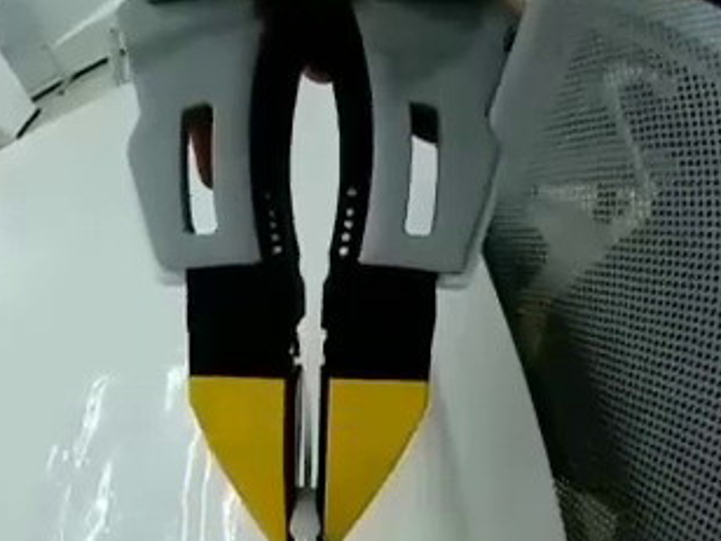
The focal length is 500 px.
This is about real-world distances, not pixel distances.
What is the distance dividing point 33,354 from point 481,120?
1.147 ft

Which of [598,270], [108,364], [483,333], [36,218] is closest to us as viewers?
[598,270]

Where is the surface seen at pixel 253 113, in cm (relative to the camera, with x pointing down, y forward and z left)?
(-3.6, 10.5, 2.3)

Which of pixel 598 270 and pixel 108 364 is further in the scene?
pixel 108 364

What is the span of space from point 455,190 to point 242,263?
4.9 cm

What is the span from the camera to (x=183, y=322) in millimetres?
294

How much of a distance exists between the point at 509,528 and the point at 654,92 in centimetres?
18.9

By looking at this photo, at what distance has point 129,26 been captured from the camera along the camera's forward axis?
96 millimetres

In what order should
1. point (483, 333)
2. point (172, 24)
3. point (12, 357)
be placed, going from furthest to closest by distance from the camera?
point (12, 357)
point (483, 333)
point (172, 24)

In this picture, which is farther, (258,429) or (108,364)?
(108,364)

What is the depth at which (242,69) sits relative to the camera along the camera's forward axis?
10.1 centimetres

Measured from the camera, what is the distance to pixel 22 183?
1.848 feet

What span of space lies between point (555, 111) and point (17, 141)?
896 millimetres

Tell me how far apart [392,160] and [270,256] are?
1.35 inches

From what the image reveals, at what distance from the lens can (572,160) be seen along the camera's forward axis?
22.9 cm

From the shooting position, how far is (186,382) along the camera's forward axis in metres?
0.259

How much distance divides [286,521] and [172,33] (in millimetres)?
122

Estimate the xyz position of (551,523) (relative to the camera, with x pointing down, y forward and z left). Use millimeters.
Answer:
(98, 172, -81)

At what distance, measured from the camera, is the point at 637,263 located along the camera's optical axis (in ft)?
0.616

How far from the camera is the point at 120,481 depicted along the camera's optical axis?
22.1 centimetres

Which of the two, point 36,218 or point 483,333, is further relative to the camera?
point 36,218

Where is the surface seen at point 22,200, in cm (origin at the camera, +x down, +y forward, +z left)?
(-11.2, 52.3, 42.1)

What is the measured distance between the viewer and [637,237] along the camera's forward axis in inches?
7.38
